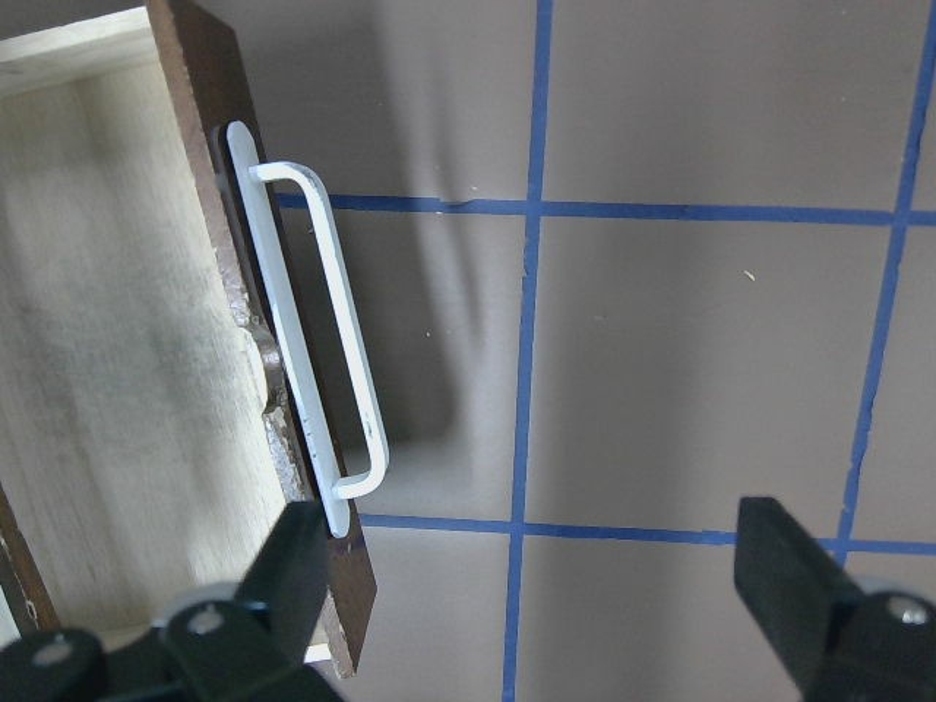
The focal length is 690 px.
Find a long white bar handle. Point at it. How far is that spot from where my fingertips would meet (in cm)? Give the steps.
Where the fingertips would meet: at (528, 514), depth ≈ 15.9 cm
Long white bar handle: at (255, 174), depth ≈ 30.6 cm
Ahead = object depth - fingertip depth = 30.6 - 15.9 = 14.7 cm
Right of the fingertips ≈ -11.2 cm
Down from the fingertips ≈ -11.6 cm
Distance = √(ahead² + right² + down²) = √(14.7² + (-11.2)² + (-11.6)²) = 21.8 cm
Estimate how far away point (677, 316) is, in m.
0.471
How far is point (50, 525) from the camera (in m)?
0.398
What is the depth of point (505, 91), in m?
0.442
